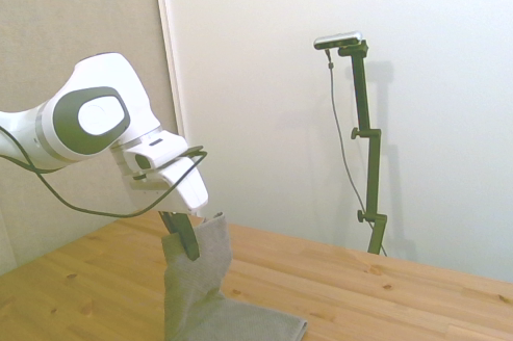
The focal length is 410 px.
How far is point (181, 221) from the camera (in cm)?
64.8
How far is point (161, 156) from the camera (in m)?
0.559
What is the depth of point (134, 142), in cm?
59.2
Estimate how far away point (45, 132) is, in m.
0.521
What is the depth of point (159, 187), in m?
0.615
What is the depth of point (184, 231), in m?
0.653
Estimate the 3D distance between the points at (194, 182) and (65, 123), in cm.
18.6
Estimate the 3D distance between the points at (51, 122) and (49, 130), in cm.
1.3
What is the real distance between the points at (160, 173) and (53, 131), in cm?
14.9
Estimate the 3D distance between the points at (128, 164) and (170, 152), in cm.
7.7
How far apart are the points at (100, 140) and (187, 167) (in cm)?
12.4
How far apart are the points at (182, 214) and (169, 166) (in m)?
0.113
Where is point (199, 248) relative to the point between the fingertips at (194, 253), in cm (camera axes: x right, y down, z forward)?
0.9, -0.8, -0.3
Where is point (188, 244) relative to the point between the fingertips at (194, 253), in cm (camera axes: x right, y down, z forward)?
-0.8, -1.7, -1.7
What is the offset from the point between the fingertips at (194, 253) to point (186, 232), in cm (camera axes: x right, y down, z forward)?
-1.1, -3.8, -2.3
